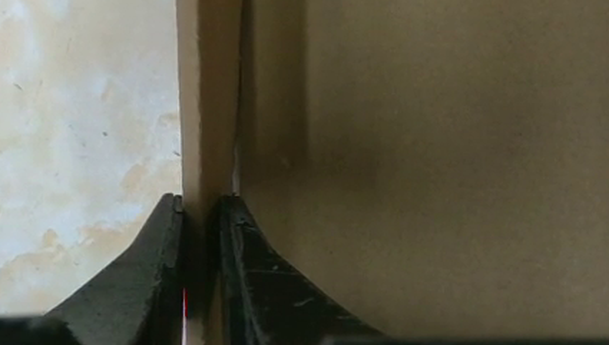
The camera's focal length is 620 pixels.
Point (125, 168) lies at roughly 17.0 cm from the camera.
The z-distance from the camera to point (409, 98) is 14.3 cm.
Of point (142, 27) and point (26, 295), the one in front from the camera's view is point (142, 27).
The real-world distance between point (142, 27) and point (588, 159) is approximately 10.9 cm.
Comparing how far point (588, 159) and point (323, 298) are from the camera, the farther is point (588, 159).
The 3D distance between point (409, 98) and point (323, 298) comes to 6.7 cm.
Point (106, 308) and point (125, 168) sit about 9.5 cm from each other.
